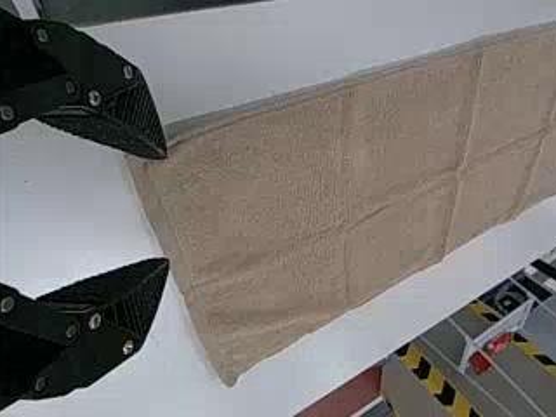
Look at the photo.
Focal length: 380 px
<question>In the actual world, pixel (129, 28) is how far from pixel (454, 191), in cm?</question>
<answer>45.1 cm</answer>
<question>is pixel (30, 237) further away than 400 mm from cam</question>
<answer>No</answer>
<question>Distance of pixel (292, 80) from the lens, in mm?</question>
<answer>323 mm</answer>
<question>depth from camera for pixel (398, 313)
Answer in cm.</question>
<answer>62.6 cm</answer>
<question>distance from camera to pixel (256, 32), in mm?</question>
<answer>291 mm</answer>
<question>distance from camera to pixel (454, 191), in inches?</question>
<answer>20.5 in</answer>
